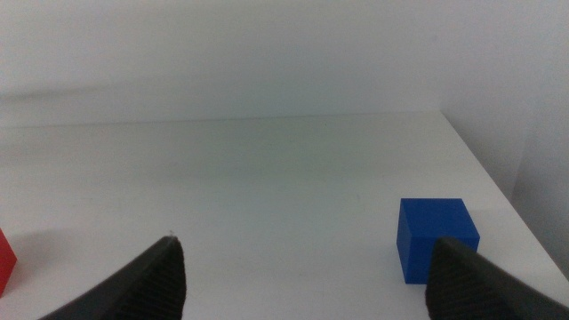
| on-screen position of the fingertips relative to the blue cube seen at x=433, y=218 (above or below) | below |
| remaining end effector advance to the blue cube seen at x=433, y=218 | 192 millimeters |
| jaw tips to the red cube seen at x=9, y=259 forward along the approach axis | 209 millimeters |
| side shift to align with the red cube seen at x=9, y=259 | left: 256 millimeters |
